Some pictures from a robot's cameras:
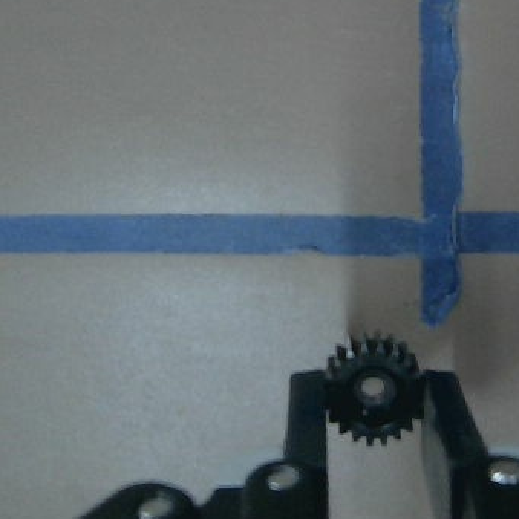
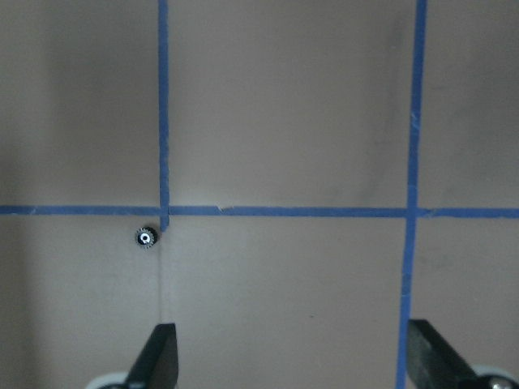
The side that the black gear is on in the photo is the left.
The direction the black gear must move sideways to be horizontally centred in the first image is left.
